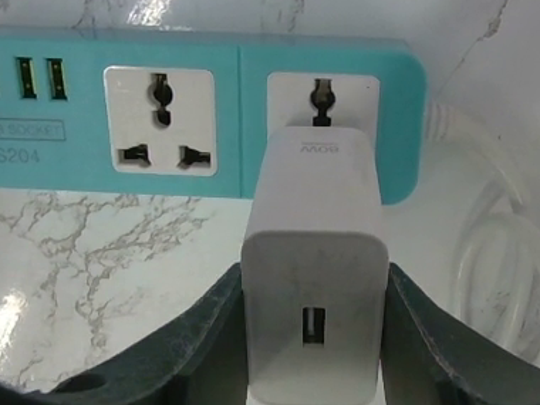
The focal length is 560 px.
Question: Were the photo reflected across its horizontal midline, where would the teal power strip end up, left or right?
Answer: Left.

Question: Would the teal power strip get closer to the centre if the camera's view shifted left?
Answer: Yes.

